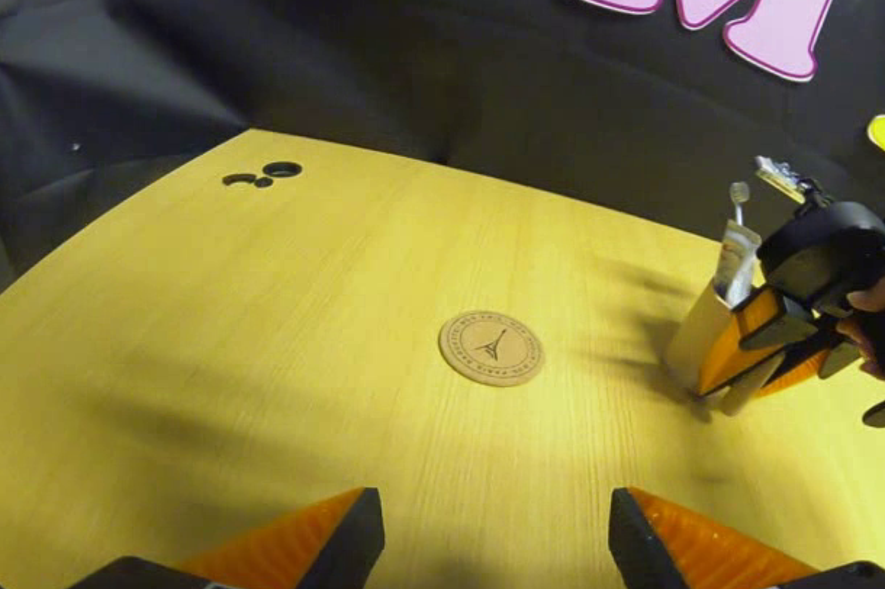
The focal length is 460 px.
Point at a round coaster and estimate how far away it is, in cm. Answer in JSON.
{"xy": [489, 348], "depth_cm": 37.7}
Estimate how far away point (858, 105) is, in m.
0.48
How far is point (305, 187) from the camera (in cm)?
51.8
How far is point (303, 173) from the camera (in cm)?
54.5
